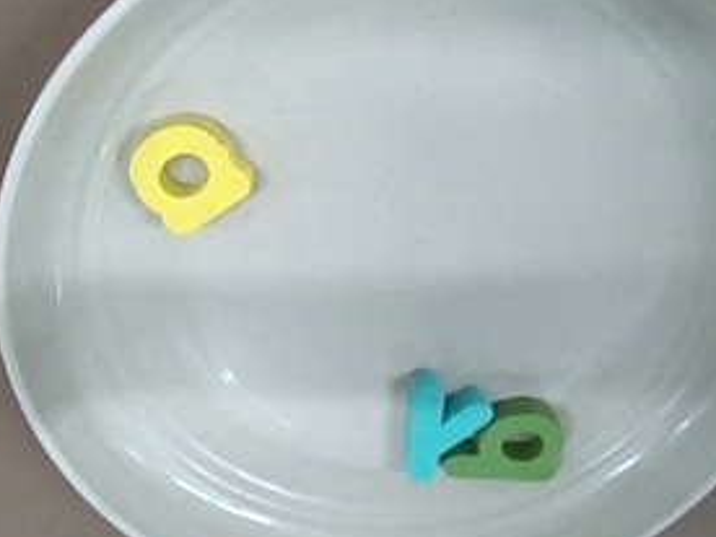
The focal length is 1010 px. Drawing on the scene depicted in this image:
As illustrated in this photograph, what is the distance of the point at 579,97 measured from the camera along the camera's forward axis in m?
0.237

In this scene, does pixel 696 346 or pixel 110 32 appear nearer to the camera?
pixel 110 32

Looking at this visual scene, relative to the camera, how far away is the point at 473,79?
0.234 m

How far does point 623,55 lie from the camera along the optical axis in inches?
9.08

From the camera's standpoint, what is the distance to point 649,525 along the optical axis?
27.6 centimetres

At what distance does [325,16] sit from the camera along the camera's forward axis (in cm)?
22.4

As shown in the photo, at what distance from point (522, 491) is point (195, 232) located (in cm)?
12.2

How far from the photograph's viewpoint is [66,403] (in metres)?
0.251

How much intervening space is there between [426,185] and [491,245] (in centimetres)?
2.4

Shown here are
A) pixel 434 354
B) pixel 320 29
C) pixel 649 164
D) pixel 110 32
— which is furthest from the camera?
pixel 434 354

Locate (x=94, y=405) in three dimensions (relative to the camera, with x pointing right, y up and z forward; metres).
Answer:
(-0.067, -0.035, 0.258)

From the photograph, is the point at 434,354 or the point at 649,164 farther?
the point at 434,354

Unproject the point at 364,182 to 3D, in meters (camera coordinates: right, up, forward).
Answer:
(0.002, 0.021, 0.246)

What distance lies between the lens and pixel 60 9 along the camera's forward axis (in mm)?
225

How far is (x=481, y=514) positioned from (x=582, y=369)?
0.053 m

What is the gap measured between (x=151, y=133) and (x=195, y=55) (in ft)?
0.067

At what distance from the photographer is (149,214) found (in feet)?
0.801

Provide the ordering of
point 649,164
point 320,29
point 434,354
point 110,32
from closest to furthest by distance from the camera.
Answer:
point 110,32, point 320,29, point 649,164, point 434,354

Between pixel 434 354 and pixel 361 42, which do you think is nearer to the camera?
pixel 361 42

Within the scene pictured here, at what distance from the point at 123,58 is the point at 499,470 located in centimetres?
15.1

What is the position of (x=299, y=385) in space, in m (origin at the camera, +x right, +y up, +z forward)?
(-0.016, -0.031, 0.273)

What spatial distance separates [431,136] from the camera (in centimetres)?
24.1

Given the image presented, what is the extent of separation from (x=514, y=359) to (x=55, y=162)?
0.130 meters
